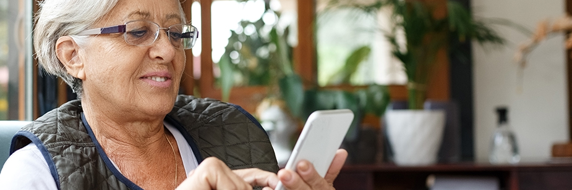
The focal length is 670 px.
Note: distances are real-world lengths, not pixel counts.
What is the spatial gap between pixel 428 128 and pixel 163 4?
158 cm

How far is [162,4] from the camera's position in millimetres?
1235

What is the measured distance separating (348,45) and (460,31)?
0.54 metres

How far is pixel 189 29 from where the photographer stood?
4.25 feet

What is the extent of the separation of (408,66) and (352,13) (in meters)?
0.43

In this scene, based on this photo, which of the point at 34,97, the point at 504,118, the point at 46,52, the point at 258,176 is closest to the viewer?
the point at 258,176

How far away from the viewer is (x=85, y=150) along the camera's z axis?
3.76 ft

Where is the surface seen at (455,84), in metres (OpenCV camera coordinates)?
(0.74, -0.05, 3.01)

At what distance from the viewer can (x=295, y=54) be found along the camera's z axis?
303cm

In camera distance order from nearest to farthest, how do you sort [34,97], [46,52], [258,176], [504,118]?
[258,176] < [46,52] < [34,97] < [504,118]

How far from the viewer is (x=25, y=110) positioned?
2064mm

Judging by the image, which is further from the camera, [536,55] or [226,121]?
[536,55]

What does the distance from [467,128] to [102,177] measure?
7.04ft

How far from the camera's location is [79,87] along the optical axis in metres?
1.33

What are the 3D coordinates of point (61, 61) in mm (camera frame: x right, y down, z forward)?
(-431, -64, 1264)

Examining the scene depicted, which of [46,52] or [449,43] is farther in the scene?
[449,43]

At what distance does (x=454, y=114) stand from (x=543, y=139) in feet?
1.63

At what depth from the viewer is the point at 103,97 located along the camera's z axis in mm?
1226

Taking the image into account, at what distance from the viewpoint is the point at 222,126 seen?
138 centimetres

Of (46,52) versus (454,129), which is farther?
(454,129)

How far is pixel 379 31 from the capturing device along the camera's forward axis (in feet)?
9.64

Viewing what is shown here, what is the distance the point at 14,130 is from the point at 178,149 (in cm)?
32

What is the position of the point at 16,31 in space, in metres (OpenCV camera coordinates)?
(-0.85, -0.20, 2.05)
